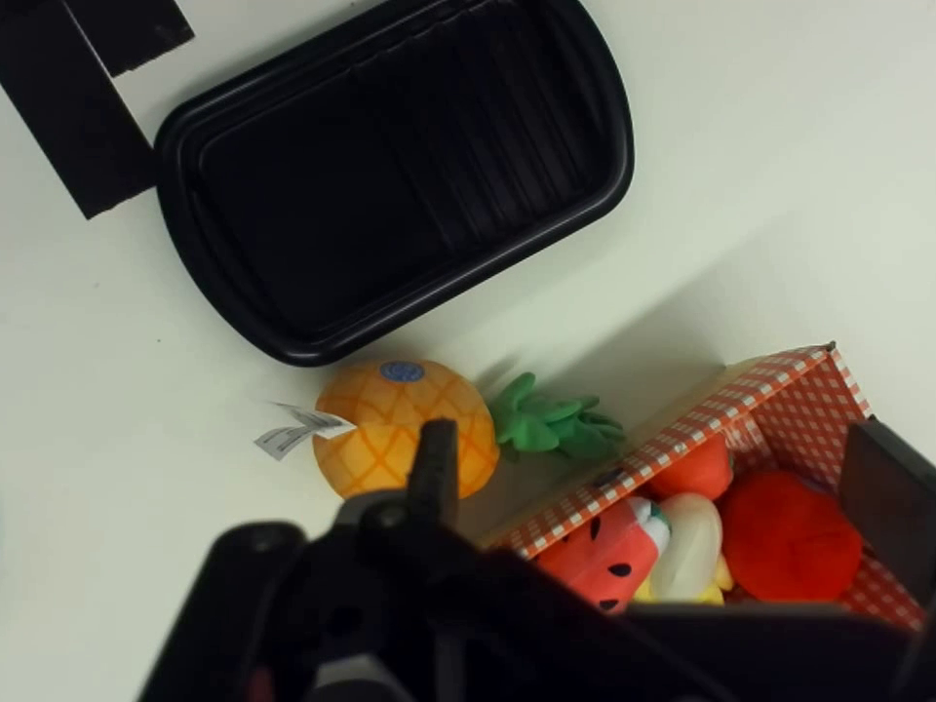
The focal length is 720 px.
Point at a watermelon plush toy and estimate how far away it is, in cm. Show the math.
Position in the image: (604, 557)
Opposite edges: (582, 525), (649, 572)
Size in the image = √((649 − 582)² + (572 − 525)²) = 82 px
Actual size ≈ 3.9 cm
Depth = focal length × actual size ÷ size in the image = 720 × 3.9 ÷ 82 = 34.2 cm
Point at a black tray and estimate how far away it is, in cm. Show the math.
Position in the image: (404, 154)
Opposite edges: (188, 268), (609, 52)
Size in the image = √((609 − 188)² + (268 − 52)²) = 473 px
Actual size ≈ 25.9 cm
Depth = focal length × actual size ÷ size in the image = 720 × 25.9 ÷ 473 = 39.4 cm
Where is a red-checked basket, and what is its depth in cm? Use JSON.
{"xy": [790, 378], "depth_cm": 36.1}
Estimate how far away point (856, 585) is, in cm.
43.2
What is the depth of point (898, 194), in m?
0.47
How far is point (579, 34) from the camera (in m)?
0.40
